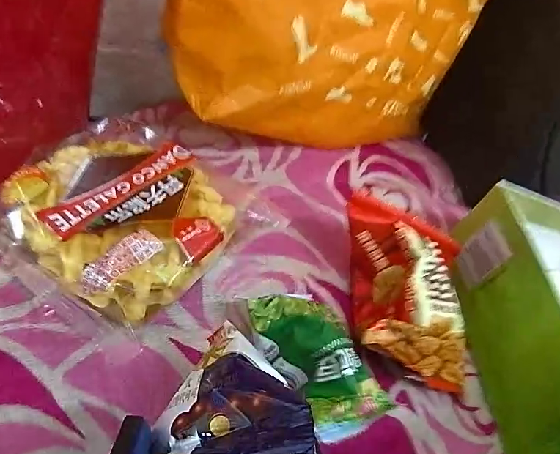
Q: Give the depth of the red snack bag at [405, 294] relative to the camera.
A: 7.5 inches
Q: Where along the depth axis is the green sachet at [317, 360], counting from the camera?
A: 6.0 inches
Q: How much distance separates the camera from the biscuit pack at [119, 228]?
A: 6.0 inches
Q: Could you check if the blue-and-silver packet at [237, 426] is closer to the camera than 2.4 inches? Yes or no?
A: no
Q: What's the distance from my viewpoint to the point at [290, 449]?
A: 3.8 inches
